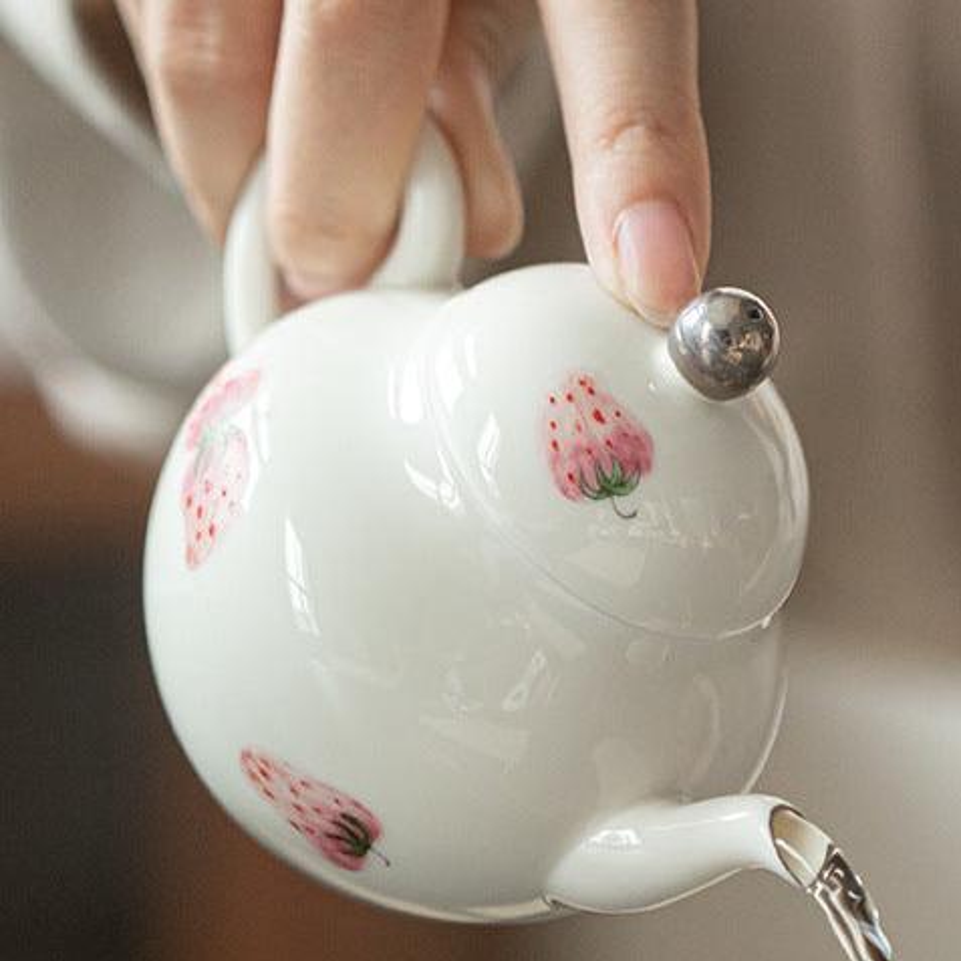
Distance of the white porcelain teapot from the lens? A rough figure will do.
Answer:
~54 centimeters.
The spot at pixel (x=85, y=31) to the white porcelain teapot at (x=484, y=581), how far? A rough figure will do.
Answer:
~20 centimeters.
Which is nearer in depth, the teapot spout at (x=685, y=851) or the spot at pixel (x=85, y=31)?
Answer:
The teapot spout at (x=685, y=851).
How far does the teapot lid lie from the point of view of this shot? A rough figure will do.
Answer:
~53 centimeters.
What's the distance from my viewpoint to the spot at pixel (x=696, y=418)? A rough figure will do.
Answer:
~54 centimeters.
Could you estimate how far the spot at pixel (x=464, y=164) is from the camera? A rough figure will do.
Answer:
~61 centimeters.
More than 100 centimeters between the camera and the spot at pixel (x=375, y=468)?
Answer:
No.
